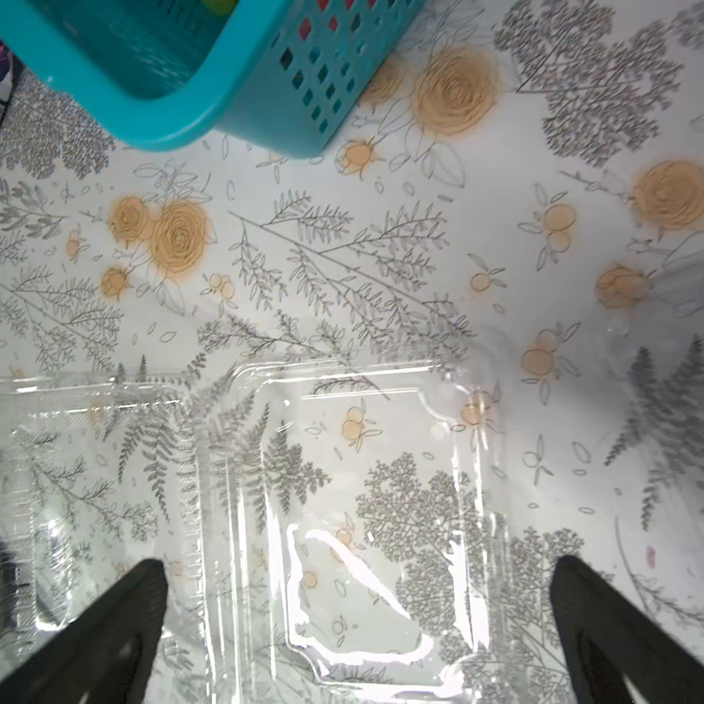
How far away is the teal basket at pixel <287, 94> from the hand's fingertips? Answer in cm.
It measures 15.9 centimetres.

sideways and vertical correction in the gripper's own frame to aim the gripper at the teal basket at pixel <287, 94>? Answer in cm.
Shift 2.7 centimetres left and 10.4 centimetres up.

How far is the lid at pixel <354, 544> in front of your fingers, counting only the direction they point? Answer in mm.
80 millimetres or so.

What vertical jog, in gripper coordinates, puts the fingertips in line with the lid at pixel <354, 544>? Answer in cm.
Go 8.6 centimetres down.

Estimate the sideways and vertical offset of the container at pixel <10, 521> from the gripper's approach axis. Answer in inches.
You'd move 9.9 inches left and 5.5 inches down.

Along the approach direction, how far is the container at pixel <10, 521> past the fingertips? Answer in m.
0.141 metres ahead.

